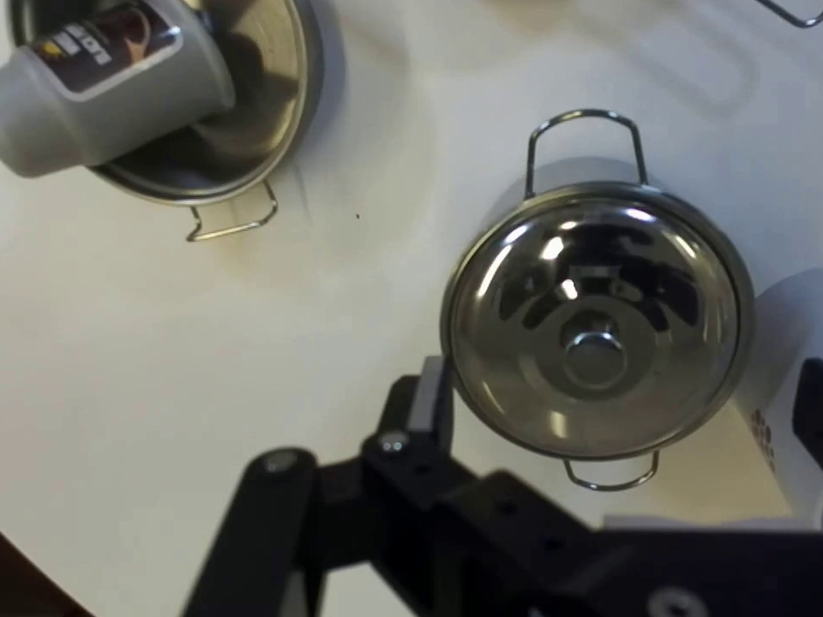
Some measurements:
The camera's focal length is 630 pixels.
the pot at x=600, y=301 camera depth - 0.18 metres
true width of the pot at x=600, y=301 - 0.09 metres
